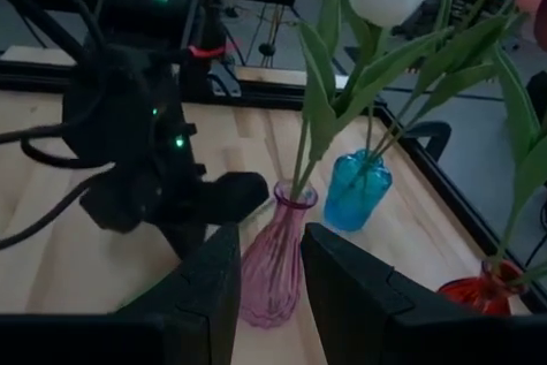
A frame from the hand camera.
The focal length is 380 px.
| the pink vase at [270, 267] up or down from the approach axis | down |
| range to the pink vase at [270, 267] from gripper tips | 228 millimeters |
